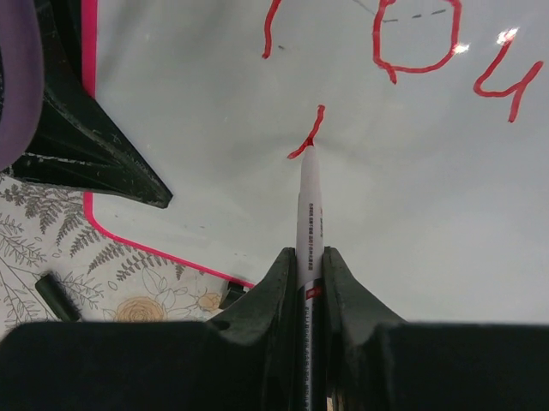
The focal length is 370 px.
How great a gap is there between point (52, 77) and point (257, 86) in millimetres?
87

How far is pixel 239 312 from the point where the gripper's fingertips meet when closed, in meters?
0.069

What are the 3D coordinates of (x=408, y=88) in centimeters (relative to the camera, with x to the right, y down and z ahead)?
(5.7, -4.9, 15.2)

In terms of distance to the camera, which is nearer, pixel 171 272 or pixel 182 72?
pixel 182 72

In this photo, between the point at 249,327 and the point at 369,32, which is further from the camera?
the point at 369,32

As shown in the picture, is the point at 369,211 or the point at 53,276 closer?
the point at 369,211

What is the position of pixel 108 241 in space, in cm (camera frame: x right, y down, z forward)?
(-12.9, 2.9, 30.3)

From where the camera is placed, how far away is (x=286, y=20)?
143mm

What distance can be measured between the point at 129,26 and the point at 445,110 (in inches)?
5.43

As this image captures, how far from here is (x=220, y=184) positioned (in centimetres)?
22.0

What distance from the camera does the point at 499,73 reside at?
5.47 inches

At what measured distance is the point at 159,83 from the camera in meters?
0.176

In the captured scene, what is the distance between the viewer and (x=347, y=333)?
6.6 cm

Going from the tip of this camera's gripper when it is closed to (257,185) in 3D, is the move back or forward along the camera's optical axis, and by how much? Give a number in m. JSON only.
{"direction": "forward", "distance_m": 0.066}

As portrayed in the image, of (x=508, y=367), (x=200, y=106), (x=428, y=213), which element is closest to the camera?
(x=508, y=367)

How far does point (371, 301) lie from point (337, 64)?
0.104 m

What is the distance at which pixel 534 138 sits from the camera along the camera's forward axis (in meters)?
0.155

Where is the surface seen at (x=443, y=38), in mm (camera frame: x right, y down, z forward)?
(64, -64, 135)

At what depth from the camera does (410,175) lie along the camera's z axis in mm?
185

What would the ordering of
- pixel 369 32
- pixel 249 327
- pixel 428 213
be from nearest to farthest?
pixel 249 327 → pixel 369 32 → pixel 428 213

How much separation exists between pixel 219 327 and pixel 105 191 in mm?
181

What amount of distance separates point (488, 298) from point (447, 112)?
6.52 inches

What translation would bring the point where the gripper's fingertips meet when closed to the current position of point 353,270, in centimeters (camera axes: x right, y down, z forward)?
(4.2, 2.6, 11.1)

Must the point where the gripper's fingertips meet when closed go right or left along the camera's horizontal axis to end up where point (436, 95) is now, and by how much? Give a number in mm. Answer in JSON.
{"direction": "right", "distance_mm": 54}

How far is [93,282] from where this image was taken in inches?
12.02

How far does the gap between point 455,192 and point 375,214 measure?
0.150ft

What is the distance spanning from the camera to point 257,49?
0.154 meters
